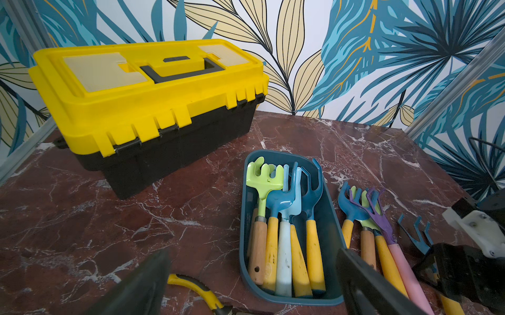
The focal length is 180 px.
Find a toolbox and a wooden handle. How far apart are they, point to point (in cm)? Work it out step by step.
Toolbox: pixel (146, 104), depth ≈ 23.2 cm
Wooden handle: pixel (256, 260), depth ≈ 24.8 cm
Gap in the image plane ≈ 24.9 cm
Depth gap = 24.8 - 23.2 = 1.6 cm
Distance = √(gap in the image plane² + depth gap²) = √(24.9² + 1.6²) = 25.0 cm
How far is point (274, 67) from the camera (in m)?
0.516
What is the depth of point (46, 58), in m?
0.224
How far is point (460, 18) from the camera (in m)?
0.491
